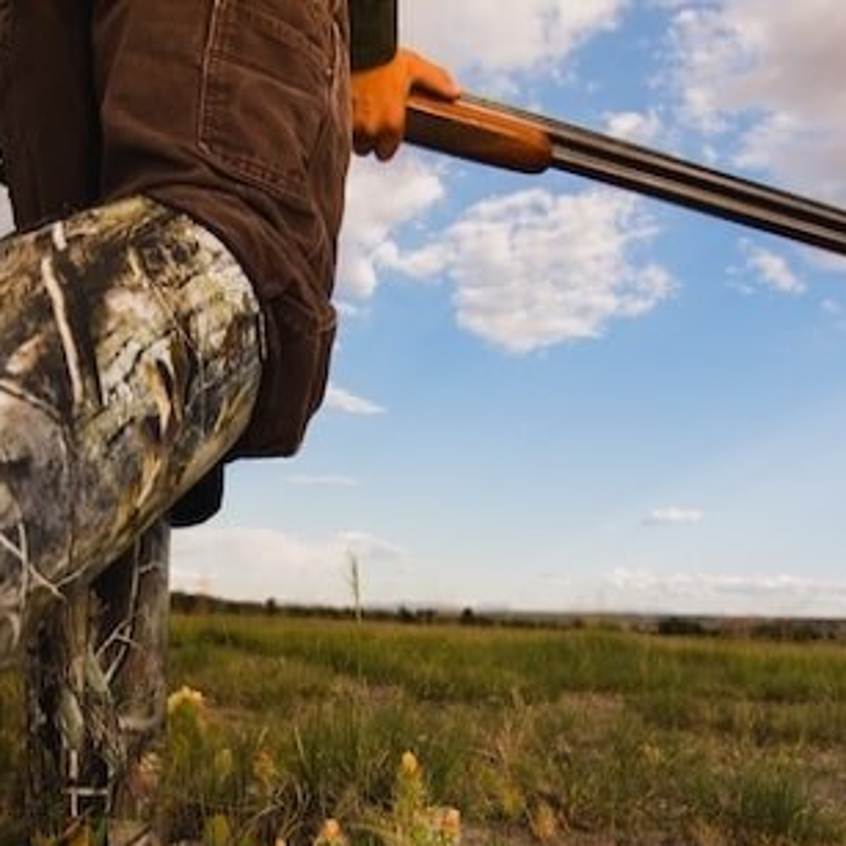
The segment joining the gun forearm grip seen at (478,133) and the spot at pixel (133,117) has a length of 102.0 cm.
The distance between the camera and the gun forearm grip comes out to 179.5 cm.
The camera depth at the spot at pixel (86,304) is 80.6 cm.
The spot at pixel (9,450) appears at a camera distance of 76.8 cm.
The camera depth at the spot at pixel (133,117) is 89.0 cm.
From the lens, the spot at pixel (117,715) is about 115.2 cm away.
